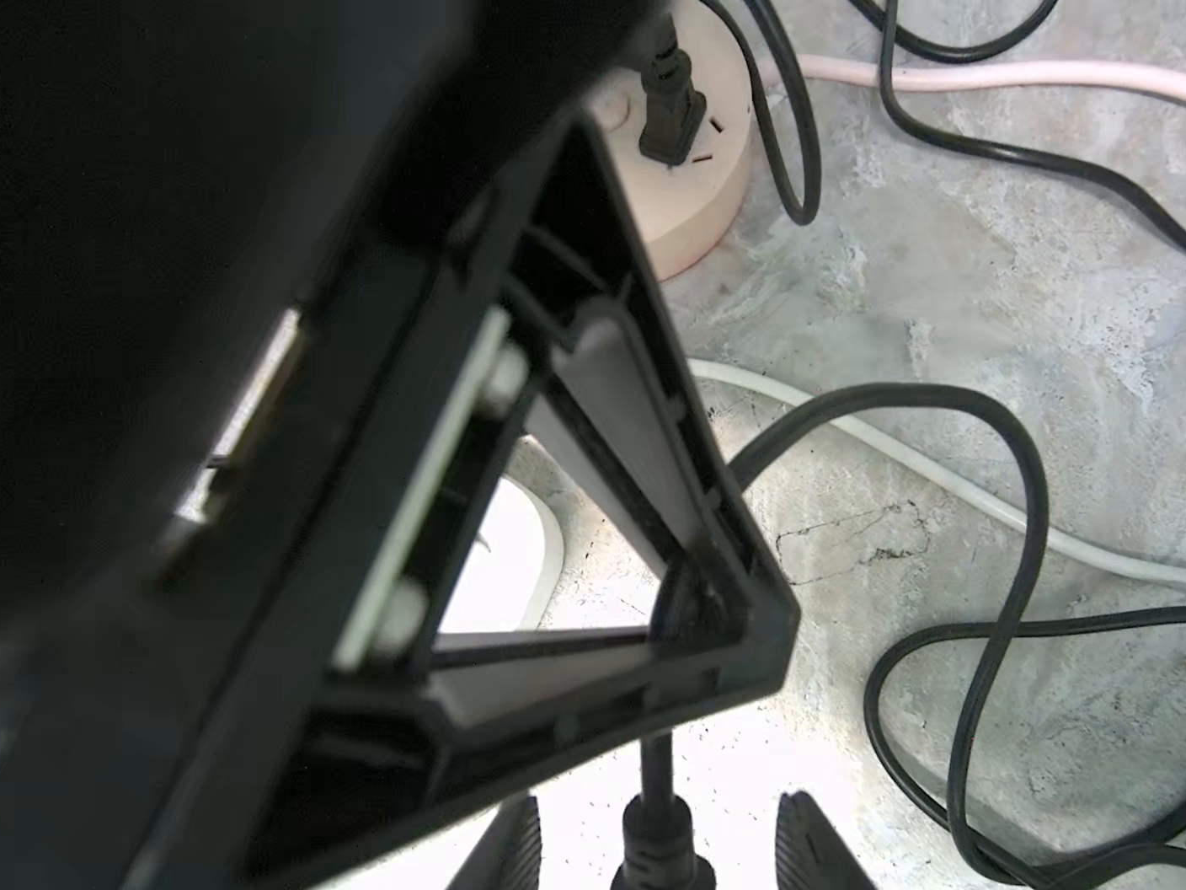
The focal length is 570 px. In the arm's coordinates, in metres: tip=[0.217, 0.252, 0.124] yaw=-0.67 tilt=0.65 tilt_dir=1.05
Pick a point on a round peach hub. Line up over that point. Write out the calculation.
Round peach hub: at (693, 175)
Going straight down, the gripper lands at: (650, 824)
Offset right in the picture ≈ 0.004 m
Offset up in the picture ≈ 0.180 m
Picture right, in the arm's axes = (cos(yaw), sin(yaw)) = (cos(-0.67), sin(-0.67)) = (0.784, -0.621)
Picture up, in the arm's axes = (-sin(yaw), cos(yaw)) = (0.621, 0.784)
Move = offset right × picture right + offset up × picture up = 0.004 × (0.784, -0.621) + 0.180 × (0.621, 0.784) = (0.115, 0.139) m
Target = tip + move = (0.217, 0.252) + (0.115, 0.139) = (0.332, 0.391) m
Distance to move = √(0.115² + 0.139²) = 0.180 m
Lined up before moving (within 0.02 m)? 0.180 ≥ 0.02, so no
